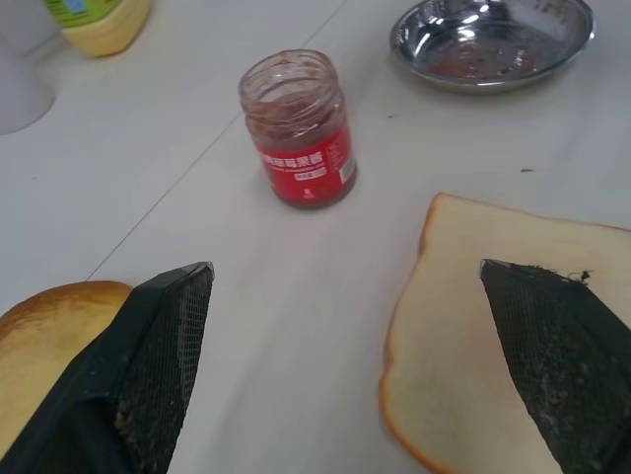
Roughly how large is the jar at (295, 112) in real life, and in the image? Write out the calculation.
Actual size ≈ 9.0 cm
Endpoints: (276, 54), (327, 205)
Apparent size = √((327 − 276)² + (205 − 54)²) = 159 px
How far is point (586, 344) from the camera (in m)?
0.064
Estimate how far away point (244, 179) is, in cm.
28.1
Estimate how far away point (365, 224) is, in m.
0.234
